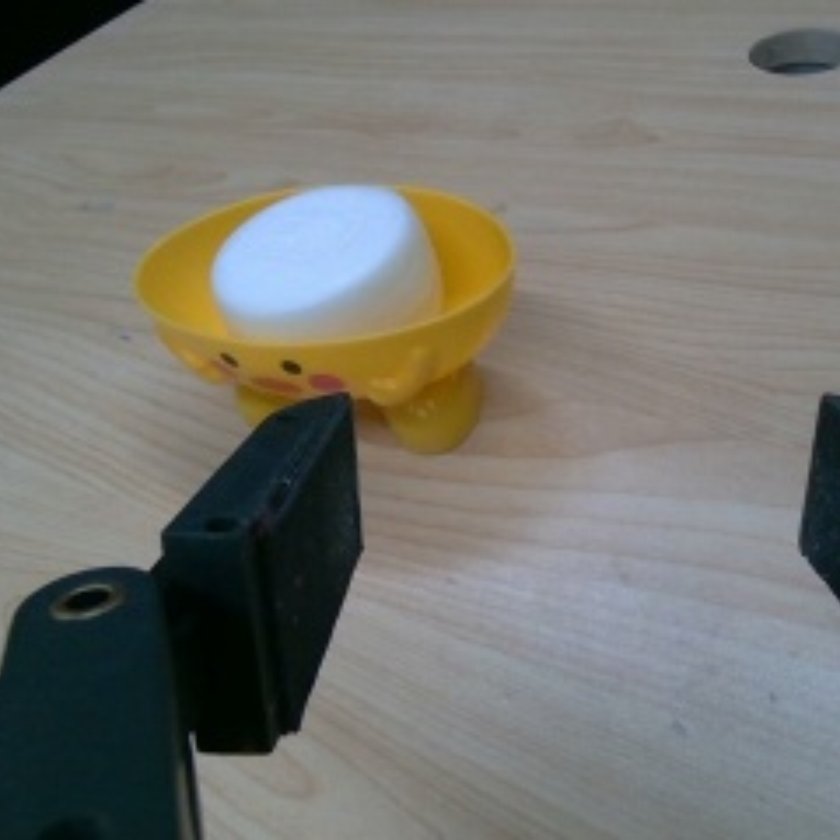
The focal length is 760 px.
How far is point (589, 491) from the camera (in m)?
0.22
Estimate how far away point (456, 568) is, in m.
0.21
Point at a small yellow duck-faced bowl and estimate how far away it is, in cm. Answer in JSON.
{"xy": [386, 369], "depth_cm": 20.5}
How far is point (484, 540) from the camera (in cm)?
21.6
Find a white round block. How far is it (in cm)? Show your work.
Position in the image: (327, 264)
Opposite edges: (210, 280), (432, 248)
Span in the image = sqrt((432 - 210)^2 + (280 - 248)^2) = 224 px
Physical span ≈ 6.4 cm
Depth = focal length * physical span / span in the image = 760 * 6.4 / 224 = 21.7 cm
